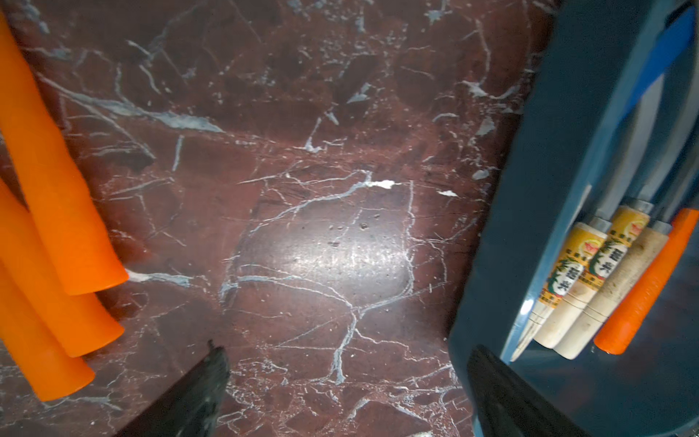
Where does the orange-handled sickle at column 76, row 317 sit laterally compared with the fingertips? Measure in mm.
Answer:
left by 173 millimeters
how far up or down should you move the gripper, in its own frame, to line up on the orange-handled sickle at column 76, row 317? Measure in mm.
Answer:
down by 35 millimeters
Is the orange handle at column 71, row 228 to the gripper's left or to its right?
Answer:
left
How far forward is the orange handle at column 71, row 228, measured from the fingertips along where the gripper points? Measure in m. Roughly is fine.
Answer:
about 0.06 meters
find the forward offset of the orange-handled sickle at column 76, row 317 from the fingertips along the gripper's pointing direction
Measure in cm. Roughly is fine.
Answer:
about 5 centimeters
